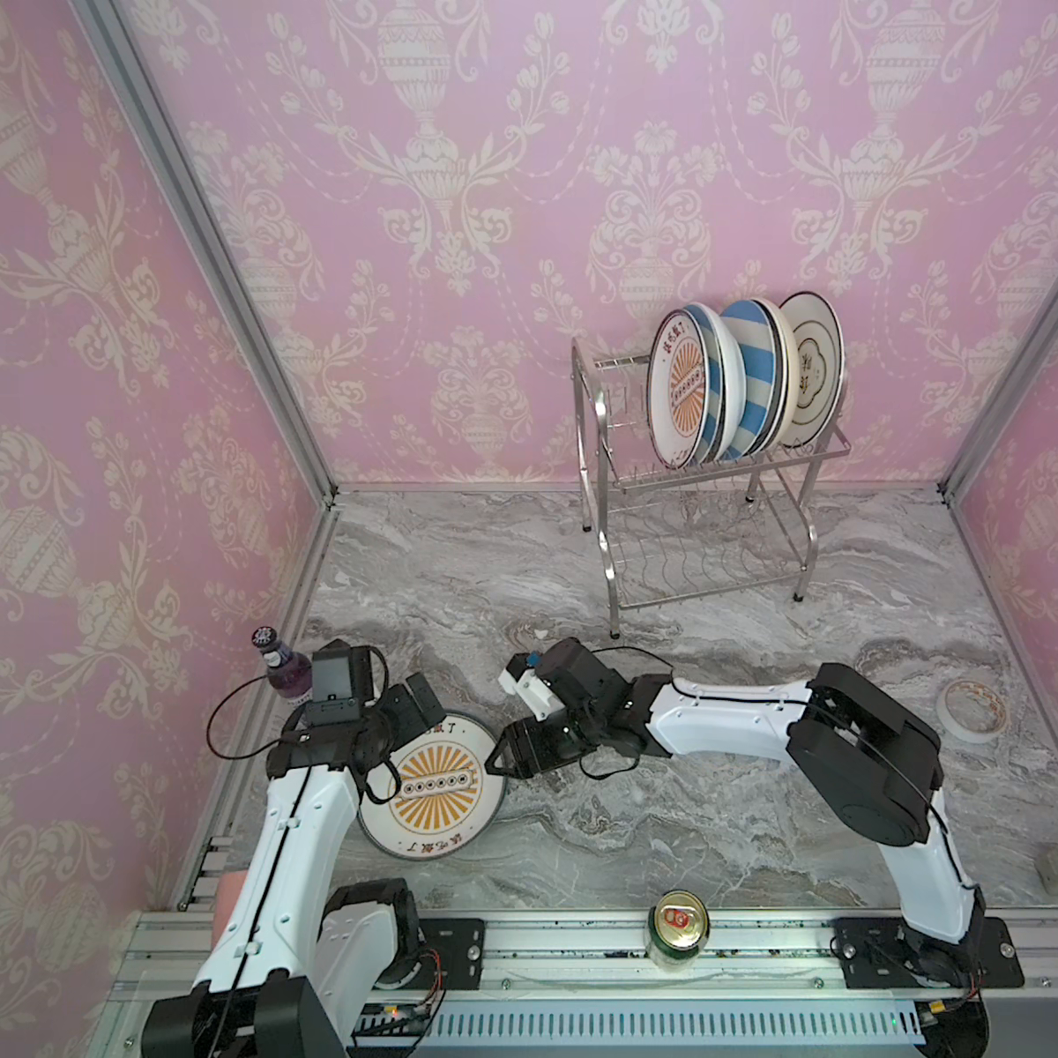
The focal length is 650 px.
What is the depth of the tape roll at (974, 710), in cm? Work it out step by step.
Edges: (938, 710), (1009, 710)
Physical size ≈ 10.3 cm
Size in pixels = 1009 − 938 = 71 px
Depth = focal length × physical size / size in pixels = 650 × 10.3 / 71 = 94.3 cm
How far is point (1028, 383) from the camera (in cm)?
104.8
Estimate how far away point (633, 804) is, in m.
0.869
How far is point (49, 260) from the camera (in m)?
0.662
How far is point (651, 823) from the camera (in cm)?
85.4
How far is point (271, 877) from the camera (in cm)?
47.1
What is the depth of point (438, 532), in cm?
117.1
